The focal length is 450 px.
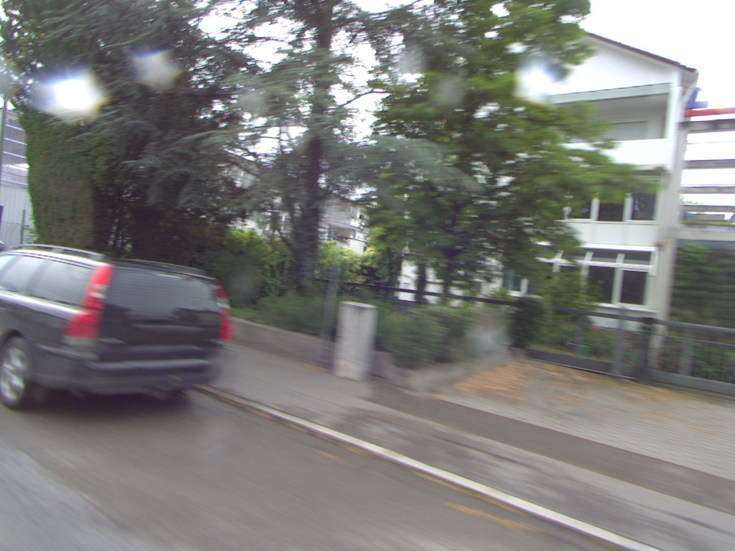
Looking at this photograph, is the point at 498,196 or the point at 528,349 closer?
the point at 498,196

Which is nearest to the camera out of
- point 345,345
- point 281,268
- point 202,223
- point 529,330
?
point 345,345

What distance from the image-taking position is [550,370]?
32.4 ft

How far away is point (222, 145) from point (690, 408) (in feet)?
28.5

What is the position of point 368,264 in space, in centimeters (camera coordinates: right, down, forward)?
(6, -57, 2459)

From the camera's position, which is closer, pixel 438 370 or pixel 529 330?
pixel 438 370

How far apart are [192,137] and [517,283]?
15.9 m

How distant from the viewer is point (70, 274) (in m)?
4.17

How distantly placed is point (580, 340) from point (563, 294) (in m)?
3.86

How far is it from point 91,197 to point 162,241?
2.06m

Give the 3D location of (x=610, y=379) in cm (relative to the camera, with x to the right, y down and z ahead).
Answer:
(533, 220, 970)

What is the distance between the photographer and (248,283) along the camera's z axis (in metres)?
11.2

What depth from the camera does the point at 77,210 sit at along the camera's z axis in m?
11.2

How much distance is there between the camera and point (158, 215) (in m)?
12.4

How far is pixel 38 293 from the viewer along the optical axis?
4.28m

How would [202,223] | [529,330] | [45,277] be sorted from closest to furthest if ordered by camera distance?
[45,277] < [529,330] < [202,223]

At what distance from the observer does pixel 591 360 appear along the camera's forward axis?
416 inches

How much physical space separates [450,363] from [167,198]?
28.0 ft

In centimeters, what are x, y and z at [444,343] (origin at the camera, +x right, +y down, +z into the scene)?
(124, 105, 718)

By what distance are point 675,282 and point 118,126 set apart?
12691 mm

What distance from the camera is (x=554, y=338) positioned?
43.2ft

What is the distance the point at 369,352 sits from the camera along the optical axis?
267 inches

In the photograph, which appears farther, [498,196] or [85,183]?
[85,183]
